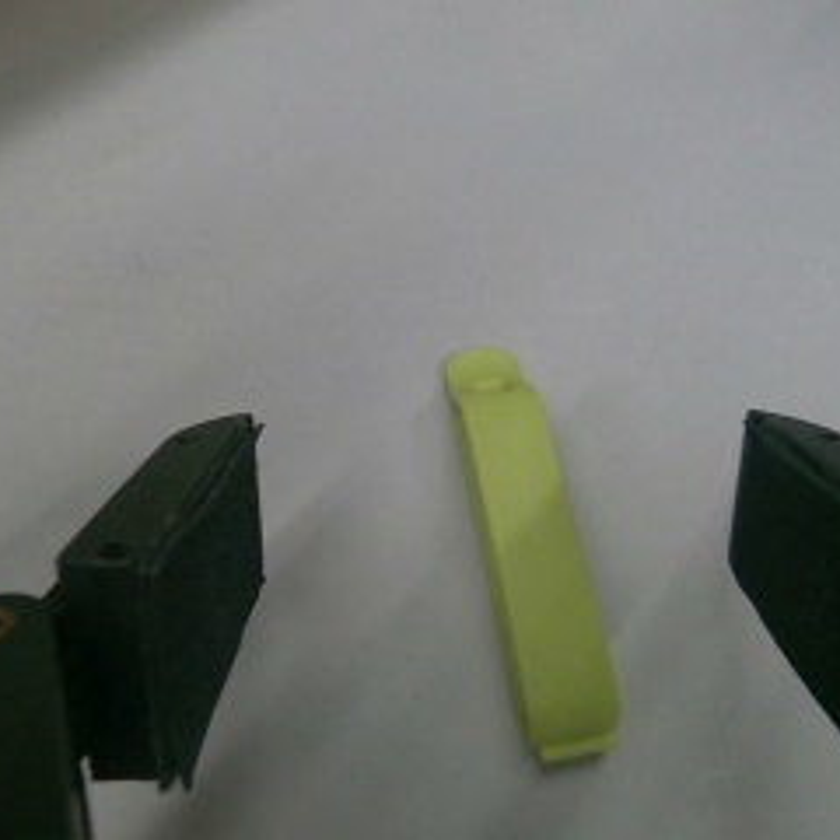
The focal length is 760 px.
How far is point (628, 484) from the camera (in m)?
0.126
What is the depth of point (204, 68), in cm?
16.8
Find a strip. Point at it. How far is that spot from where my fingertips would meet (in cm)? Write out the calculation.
Where the fingertips would meet: at (489, 463), depth ≈ 11.2 cm
Strip: at (530, 554), depth ≈ 10.8 cm
Forward = object depth − fingertip depth = 10.8 − 11.2 = -0.4 cm
Right of the fingertips ≈ 0.6 cm
Down from the fingertips ≈ 1.3 cm
Straight-line distance = √(forward² + right² + down²) = √((-0.4)² + 0.6² + 1.3²) = 1.5 cm
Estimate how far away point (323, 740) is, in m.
0.105
